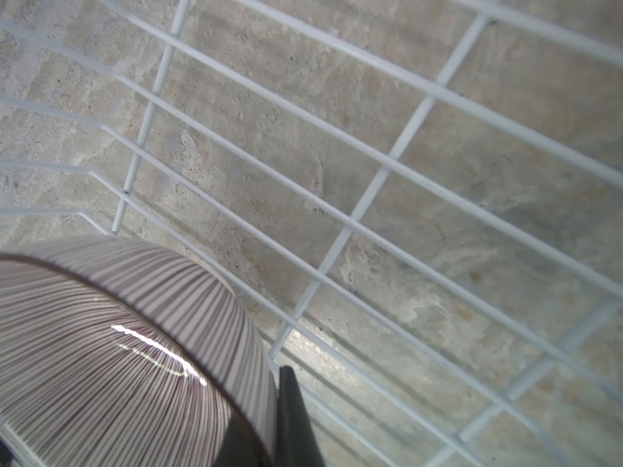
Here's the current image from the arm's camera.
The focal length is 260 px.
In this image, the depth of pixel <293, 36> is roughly 5 in.
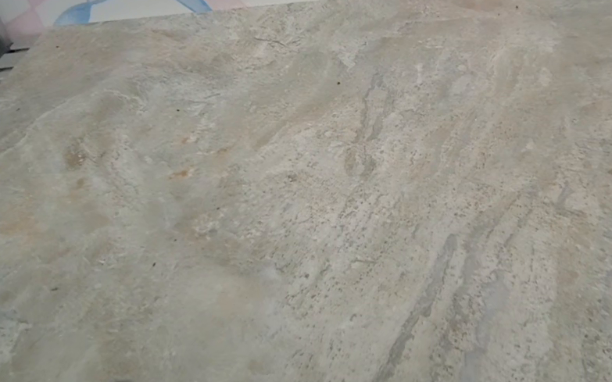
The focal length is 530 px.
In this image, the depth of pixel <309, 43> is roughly 15 in.
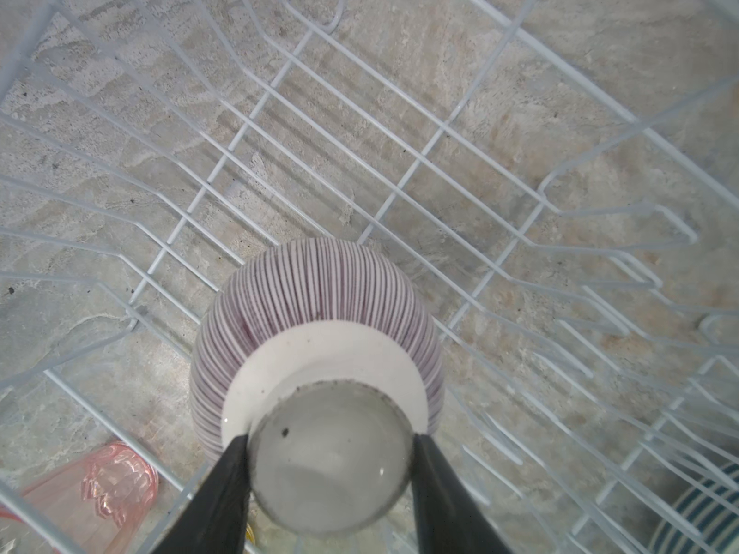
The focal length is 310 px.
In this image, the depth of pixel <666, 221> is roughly 10 in.
